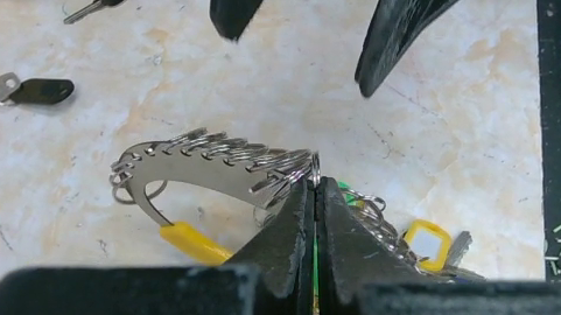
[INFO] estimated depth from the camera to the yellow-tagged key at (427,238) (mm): 245
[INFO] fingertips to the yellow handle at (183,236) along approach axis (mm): 21
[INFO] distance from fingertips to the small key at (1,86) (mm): 266
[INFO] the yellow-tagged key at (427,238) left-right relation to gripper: right
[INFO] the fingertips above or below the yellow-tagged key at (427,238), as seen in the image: above
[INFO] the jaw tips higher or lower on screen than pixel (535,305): higher
